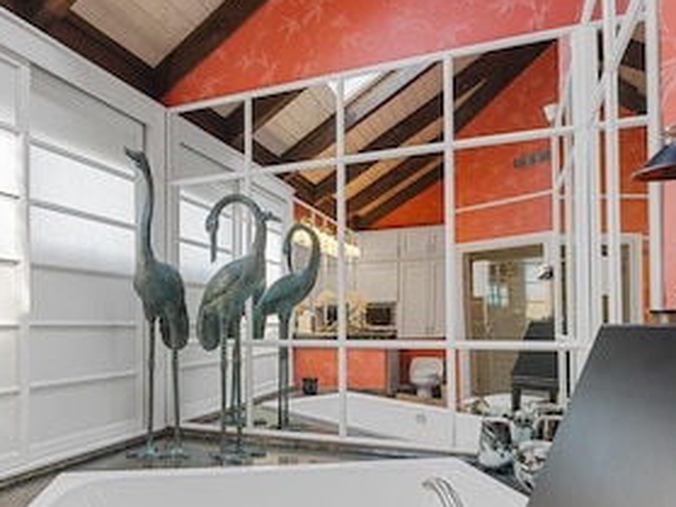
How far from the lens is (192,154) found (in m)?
3.32

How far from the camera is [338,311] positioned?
9.43 feet

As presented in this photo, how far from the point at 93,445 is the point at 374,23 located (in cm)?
240

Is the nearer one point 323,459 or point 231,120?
point 323,459

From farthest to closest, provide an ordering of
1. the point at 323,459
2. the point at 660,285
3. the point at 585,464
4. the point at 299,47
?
the point at 299,47 > the point at 323,459 > the point at 660,285 > the point at 585,464

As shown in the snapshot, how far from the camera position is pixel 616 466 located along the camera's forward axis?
100 cm

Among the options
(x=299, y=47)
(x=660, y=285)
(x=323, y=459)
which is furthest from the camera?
(x=299, y=47)

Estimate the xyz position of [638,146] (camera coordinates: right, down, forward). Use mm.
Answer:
(864, -296, 1872)

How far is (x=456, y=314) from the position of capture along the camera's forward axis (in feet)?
8.89

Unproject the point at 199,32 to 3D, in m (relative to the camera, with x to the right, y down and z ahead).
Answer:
(-0.75, -1.14, 3.18)

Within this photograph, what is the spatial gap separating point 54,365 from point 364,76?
6.46 feet

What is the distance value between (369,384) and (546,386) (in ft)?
2.57

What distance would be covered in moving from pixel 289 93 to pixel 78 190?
1.19 meters

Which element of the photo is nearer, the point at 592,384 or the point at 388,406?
the point at 592,384

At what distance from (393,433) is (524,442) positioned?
29.9 inches

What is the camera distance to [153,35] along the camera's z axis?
3057 millimetres

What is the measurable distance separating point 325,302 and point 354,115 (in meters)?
0.92

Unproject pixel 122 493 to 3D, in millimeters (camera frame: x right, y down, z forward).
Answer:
(-776, 859, 1949)

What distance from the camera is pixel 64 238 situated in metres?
2.51

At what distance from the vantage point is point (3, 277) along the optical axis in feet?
7.09

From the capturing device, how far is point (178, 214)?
3.15 metres

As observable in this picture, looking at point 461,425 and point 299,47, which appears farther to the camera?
point 299,47

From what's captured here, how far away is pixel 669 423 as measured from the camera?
3.08 feet
